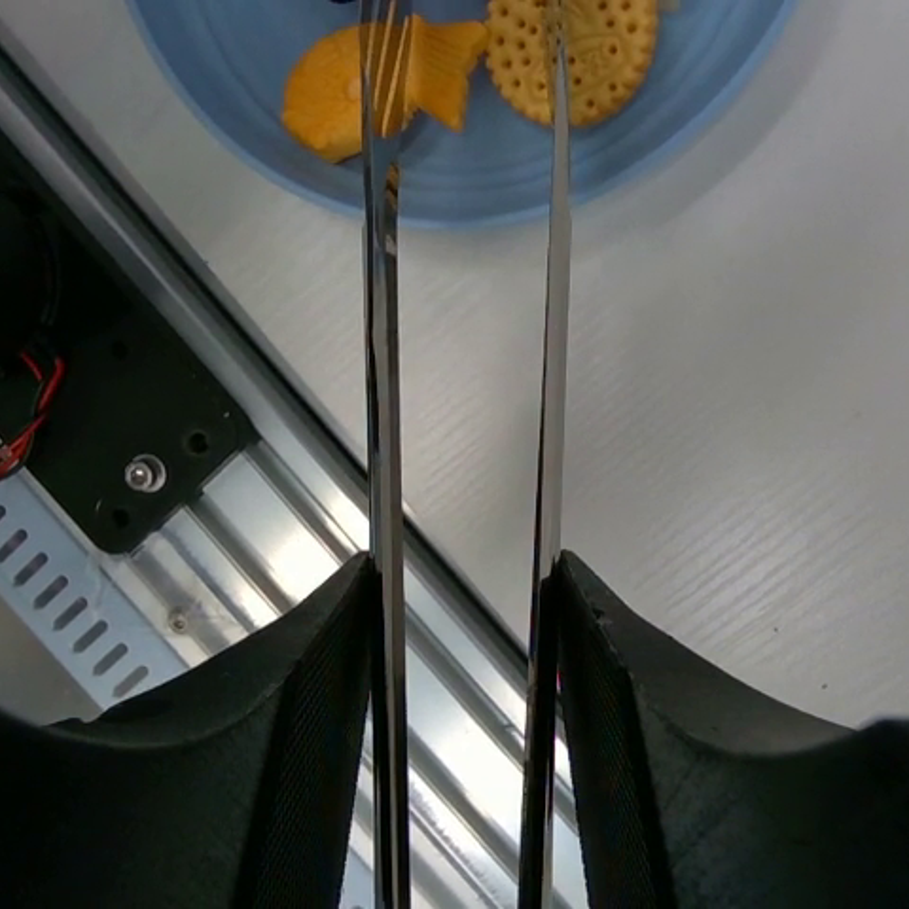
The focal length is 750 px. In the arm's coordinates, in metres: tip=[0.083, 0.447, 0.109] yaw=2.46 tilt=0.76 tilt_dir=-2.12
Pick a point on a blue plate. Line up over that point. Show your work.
Blue plate: at (226, 52)
Where the gripper would land: (502, 488)
Error right in the picture ≈ -0.084 m
Error up in the picture ≈ 0.133 m
Picture right, in the arm's axes = (cos(yaw), sin(yaw)) = (cos(2.46), sin(2.46)) = (-0.777, 0.630)
Picture up, in the arm's axes = (-sin(yaw), cos(yaw)) = (-0.630, -0.777)
Move = error right · picture right + error up · picture up = -0.084 · (-0.777, 0.630) + 0.133 · (-0.630, -0.777) = (-0.019, -0.156) m
Goal = tip + move = (0.083, 0.447) + (-0.019, -0.156) = (0.064, 0.291) m
Length of the move = √((-0.019)² + (-0.156)²) = 0.157 m
Lined up before moving (within 0.02 m)? 0.157 ≥ 0.02, so no
